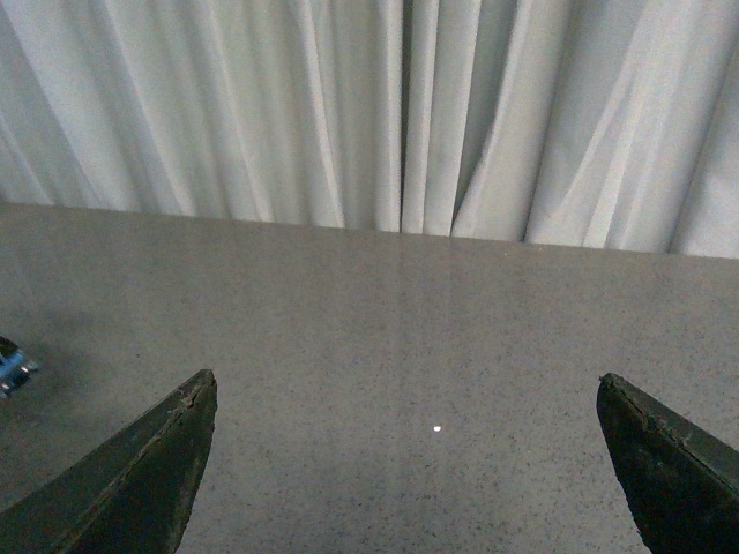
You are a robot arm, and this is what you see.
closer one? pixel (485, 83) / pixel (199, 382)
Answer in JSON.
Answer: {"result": "pixel (199, 382)"}
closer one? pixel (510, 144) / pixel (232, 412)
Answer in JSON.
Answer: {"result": "pixel (232, 412)"}
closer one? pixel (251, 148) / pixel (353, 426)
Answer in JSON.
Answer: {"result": "pixel (353, 426)"}
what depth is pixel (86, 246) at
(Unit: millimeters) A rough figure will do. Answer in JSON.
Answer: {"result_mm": 687}
